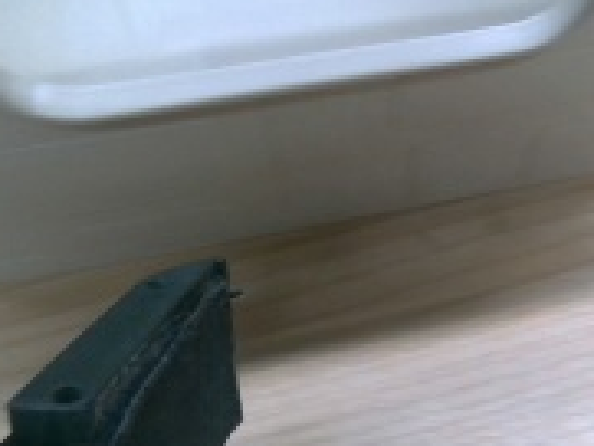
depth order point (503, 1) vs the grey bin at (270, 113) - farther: point (503, 1)
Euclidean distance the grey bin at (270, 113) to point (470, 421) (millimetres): 64
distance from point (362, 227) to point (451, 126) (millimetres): 34
